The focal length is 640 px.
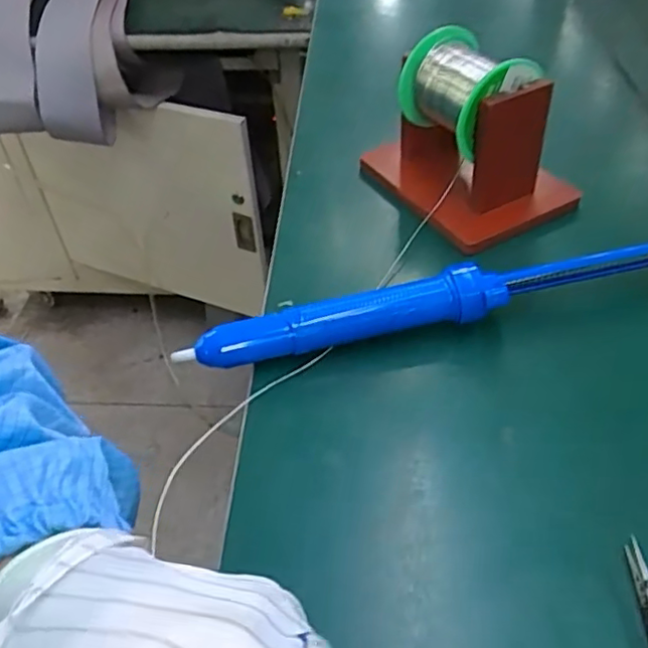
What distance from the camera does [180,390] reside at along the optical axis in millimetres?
1304

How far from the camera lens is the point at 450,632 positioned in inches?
10.15

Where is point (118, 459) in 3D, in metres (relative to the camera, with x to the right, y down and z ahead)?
(-0.091, 0.060, 0.281)

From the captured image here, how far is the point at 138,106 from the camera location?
36.89 inches

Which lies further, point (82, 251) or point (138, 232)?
point (82, 251)

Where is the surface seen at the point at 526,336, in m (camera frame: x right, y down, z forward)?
(0.115, 0.007, 0.363)

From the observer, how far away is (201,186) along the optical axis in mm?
999

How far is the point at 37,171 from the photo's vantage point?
1050mm

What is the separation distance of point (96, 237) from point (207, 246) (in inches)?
9.83

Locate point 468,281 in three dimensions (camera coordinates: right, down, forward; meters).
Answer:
(0.082, -0.024, 0.362)

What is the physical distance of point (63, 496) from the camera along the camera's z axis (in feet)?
0.789

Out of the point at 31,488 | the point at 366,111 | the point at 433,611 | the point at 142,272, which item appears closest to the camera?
the point at 31,488

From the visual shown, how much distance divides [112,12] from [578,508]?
3.007 feet

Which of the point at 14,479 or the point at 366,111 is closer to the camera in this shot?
the point at 14,479

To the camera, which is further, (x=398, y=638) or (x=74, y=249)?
(x=74, y=249)

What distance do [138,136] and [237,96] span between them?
1.143ft

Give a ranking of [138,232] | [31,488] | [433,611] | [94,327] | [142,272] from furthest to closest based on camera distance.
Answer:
1. [94,327]
2. [142,272]
3. [138,232]
4. [433,611]
5. [31,488]

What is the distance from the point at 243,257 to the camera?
1.076 metres

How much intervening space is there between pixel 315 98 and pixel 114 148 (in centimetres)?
32.6

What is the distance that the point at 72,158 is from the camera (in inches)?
40.02

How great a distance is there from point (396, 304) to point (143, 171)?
0.755 metres

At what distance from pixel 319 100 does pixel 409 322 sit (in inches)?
24.80

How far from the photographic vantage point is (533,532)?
0.939 ft
